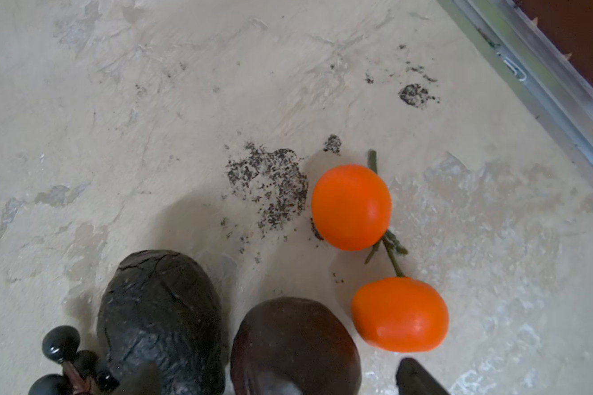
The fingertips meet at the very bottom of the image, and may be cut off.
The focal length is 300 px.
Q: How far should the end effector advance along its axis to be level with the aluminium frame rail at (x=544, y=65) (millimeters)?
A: 163 millimeters.
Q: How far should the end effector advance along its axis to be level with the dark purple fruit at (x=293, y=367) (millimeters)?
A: 19 millimeters.
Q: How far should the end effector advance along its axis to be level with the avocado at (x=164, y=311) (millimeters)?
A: 38 millimeters.
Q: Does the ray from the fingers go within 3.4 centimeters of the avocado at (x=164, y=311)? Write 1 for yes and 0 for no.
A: 0
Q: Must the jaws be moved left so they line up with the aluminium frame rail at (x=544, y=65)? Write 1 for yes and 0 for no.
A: 0
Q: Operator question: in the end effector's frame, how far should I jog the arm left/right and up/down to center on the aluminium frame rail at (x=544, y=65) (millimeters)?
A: Right 182 millimeters, up 78 millimeters.
